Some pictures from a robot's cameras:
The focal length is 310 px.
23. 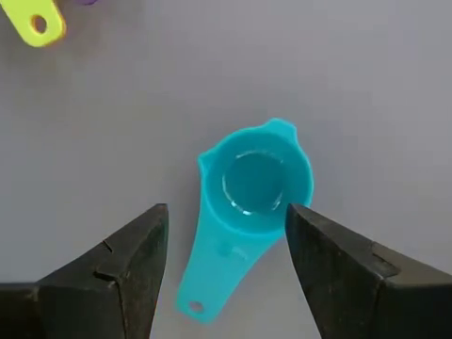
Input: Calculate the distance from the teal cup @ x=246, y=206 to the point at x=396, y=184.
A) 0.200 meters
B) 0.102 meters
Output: B
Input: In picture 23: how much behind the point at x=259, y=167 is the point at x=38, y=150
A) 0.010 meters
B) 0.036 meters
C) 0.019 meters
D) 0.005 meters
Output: B
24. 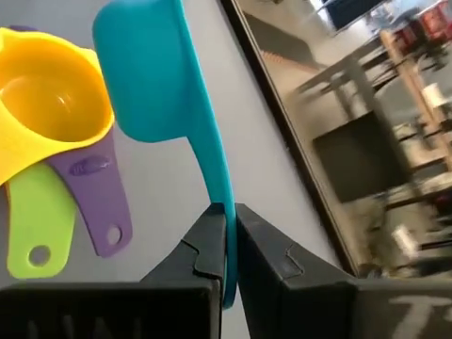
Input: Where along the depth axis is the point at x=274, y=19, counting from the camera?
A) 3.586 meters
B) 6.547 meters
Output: A
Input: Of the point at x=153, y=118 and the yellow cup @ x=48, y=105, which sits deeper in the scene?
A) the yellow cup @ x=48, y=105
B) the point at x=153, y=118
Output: A
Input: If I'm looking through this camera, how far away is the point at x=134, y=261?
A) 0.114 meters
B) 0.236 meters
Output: B
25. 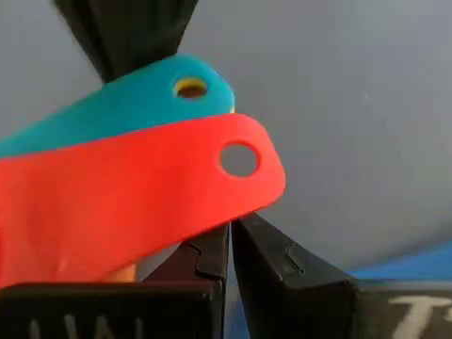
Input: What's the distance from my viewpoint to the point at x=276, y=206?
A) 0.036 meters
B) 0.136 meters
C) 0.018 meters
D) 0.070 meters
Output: B
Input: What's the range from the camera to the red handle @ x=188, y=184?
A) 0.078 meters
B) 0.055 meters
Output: A
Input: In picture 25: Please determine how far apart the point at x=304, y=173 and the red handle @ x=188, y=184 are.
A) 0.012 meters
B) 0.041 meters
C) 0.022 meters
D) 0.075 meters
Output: D
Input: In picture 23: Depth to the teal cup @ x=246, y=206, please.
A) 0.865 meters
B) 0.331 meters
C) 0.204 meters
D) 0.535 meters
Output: C
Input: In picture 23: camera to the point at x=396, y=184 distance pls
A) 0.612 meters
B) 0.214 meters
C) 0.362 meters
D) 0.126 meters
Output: B
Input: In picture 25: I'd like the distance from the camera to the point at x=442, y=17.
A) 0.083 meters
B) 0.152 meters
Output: B
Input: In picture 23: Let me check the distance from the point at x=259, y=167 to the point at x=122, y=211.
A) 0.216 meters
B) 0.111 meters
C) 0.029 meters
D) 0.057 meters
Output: B
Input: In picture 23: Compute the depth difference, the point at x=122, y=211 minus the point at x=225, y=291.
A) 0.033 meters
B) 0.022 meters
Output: A
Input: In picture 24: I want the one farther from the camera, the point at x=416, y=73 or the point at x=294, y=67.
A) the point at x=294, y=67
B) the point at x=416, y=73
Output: A
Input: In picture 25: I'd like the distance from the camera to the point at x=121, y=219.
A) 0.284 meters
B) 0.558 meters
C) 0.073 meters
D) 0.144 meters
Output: C
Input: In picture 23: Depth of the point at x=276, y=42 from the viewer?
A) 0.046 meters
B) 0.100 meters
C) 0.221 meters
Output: C
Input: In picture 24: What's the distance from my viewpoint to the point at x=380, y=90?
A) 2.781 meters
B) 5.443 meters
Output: A
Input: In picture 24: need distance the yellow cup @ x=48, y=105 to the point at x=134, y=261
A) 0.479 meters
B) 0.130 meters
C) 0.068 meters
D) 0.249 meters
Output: B
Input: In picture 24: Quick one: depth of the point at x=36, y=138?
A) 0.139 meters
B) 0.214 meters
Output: A
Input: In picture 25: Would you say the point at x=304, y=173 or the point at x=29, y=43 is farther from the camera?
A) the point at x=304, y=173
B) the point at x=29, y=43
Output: B
